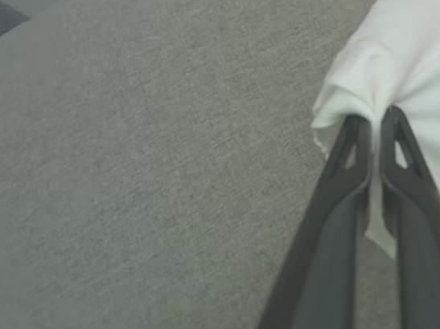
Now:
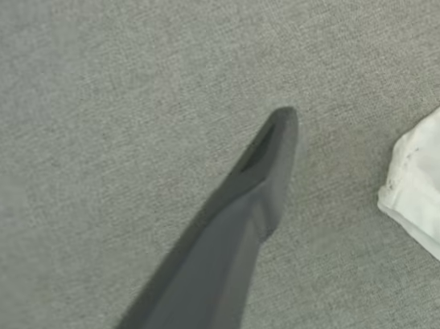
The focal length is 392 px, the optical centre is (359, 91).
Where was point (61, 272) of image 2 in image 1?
out of view
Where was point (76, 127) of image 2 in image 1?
[81, 248]
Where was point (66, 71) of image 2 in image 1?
[79, 196]
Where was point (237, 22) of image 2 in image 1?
[228, 136]
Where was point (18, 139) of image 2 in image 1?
[30, 264]
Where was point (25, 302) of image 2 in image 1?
out of view
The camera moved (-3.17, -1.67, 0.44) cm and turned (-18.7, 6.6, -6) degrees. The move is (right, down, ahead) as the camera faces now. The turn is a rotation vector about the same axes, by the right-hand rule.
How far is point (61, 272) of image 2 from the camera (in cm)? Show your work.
Same point in image 1: out of view, so can't triangulate
Depth ≈ 18.4 cm
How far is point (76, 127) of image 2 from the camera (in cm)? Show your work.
Same point in image 1: (81, 248)
Lens distortion: too large to triangulate
Depth ≈ 18.5 cm
